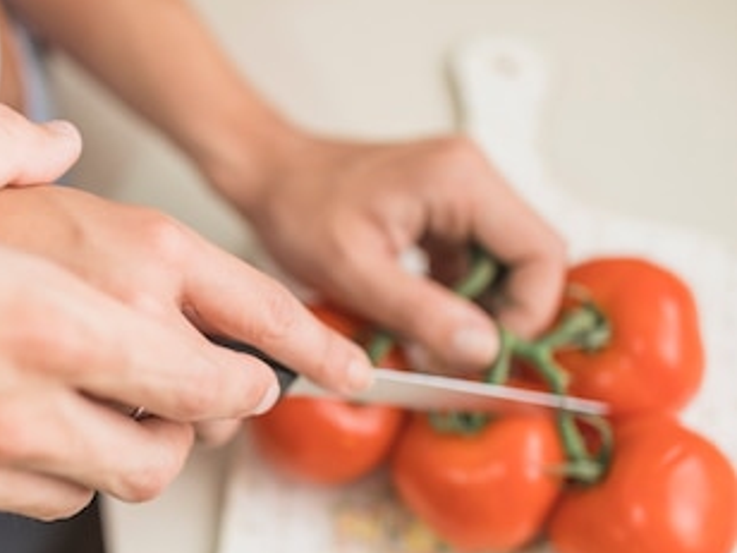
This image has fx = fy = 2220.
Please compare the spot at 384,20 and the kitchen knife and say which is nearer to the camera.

The kitchen knife

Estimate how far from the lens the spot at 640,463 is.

37.5 inches

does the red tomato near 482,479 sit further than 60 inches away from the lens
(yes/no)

No

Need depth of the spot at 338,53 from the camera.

46.9 inches

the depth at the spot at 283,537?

39.8 inches

